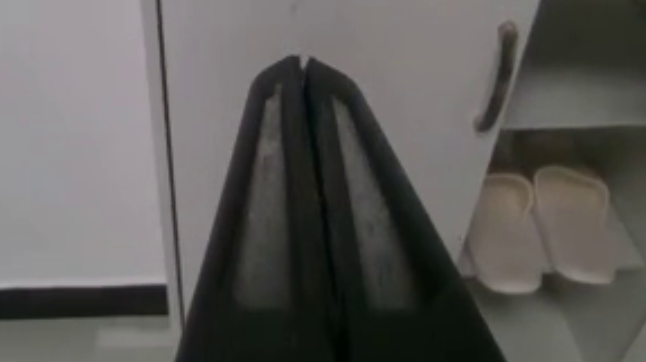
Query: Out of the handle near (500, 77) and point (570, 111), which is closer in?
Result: The handle near (500, 77).
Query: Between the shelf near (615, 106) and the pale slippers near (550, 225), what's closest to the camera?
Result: The shelf.
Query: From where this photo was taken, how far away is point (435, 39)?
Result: 44.9 cm.
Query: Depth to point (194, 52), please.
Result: 42.1 cm.
